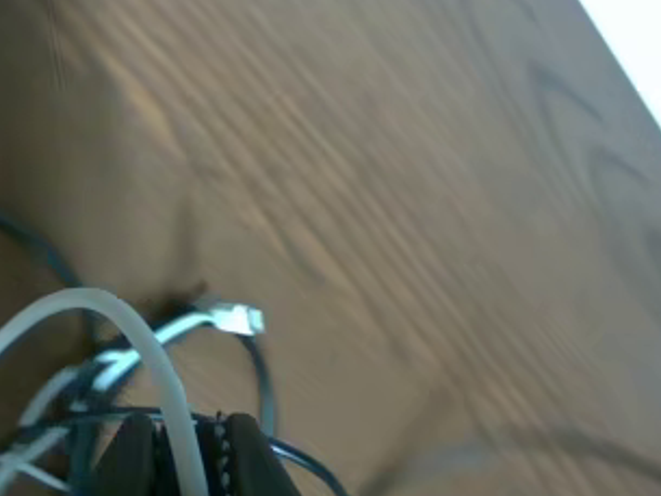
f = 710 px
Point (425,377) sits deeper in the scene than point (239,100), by 9.1 centimetres.
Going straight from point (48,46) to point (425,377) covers 28.0 centimetres.
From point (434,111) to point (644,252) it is 28.6 centimetres.
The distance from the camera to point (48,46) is 26.8 centimetres.
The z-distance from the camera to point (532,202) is 52.4 centimetres.
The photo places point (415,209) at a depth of 43.1 centimetres.
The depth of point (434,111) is 45.1 centimetres.
